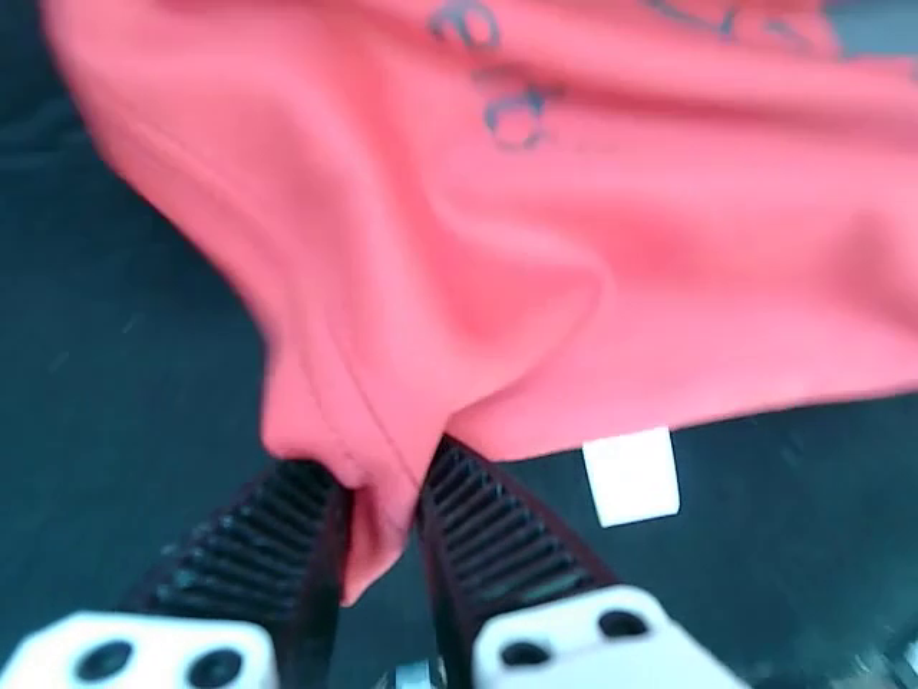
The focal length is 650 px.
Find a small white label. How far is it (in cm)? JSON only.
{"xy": [631, 477], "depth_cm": 18.4}
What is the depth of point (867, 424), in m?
0.176
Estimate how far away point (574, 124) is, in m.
0.142
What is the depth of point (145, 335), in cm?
17.0
